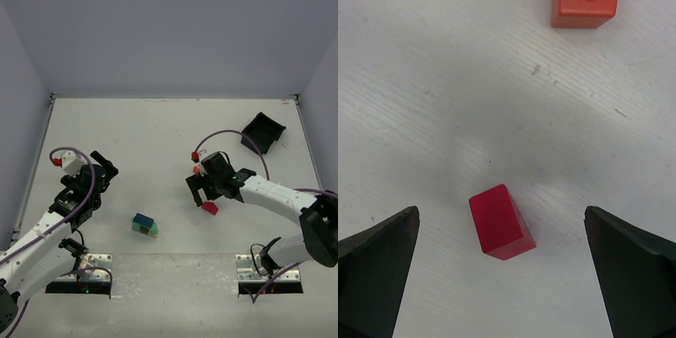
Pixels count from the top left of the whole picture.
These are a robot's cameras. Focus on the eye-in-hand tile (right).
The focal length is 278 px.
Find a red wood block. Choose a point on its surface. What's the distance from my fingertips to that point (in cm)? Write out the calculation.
Where the fingertips would meet: pixel (503, 206), depth ≈ 14.9 cm
Red wood block: pixel (501, 222), depth ≈ 18.3 cm
Forward = object depth - fingertip depth = 18.3 - 14.9 = 3.4 cm
Right of the fingertips ≈ -0.2 cm
Down from the fingertips ≈ 1.4 cm
Straight-line distance = sqrt(forward^2 + right^2 + down^2) = sqrt(3.4^2 + (-0.2)^2 + 1.4^2) = 3.7 cm
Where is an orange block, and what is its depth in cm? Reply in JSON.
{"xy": [583, 10], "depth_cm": 13.9}
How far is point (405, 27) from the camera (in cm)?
17.0
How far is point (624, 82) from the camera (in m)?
0.176
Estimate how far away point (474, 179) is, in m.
0.197
